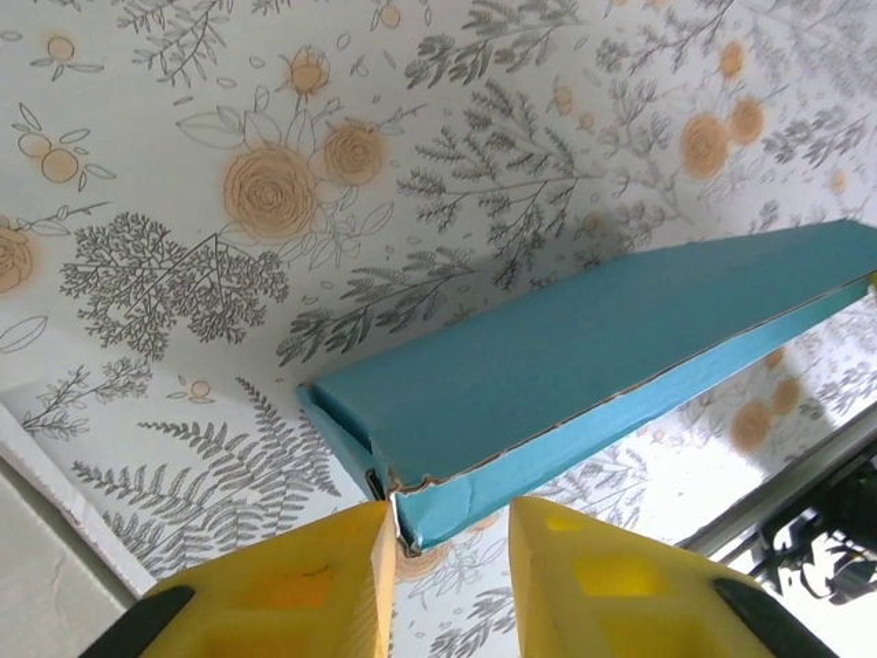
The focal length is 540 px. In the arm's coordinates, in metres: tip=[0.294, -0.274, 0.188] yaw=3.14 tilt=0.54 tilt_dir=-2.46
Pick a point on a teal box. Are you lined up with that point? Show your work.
Teal box: pixel (455, 421)
Spot straight below the gripper: (409, 481)
Error right in the picture ≈ 0.018 m
Error up in the picture ≈ 0.007 m
Picture right, in the arm's axes = (cos(yaw), sin(yaw)) = (cos(3.14), sin(3.14)) = (-1.000, 0.002)
Picture up, in the arm's axes = (-sin(yaw), cos(yaw)) = (-0.002, -1.000)
Move = error right × picture right + error up × picture up = 0.018 × (-1.000, 0.002) + 0.007 × (-0.002, -1.000) = (-0.018, -0.007) m
New position = tip + move = (0.294, -0.274) + (-0.018, -0.007) = (0.276, -0.281) m
Distance to move = √((-0.018)² + (-0.007)²) = 0.019 m
Lined up (within 0.02 m)? 0.019 < 0.02, so yes
